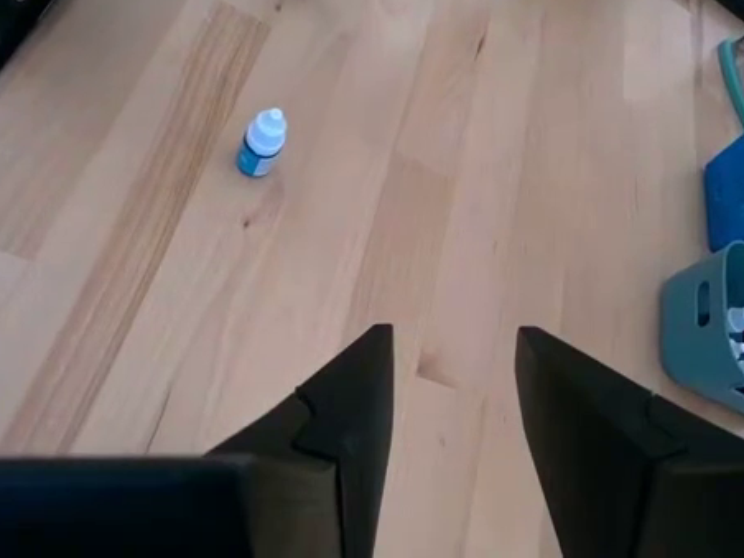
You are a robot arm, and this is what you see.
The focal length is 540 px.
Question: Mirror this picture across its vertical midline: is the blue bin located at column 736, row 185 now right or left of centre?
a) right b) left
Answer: b

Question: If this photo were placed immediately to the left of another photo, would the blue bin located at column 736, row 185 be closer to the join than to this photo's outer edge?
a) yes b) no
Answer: a

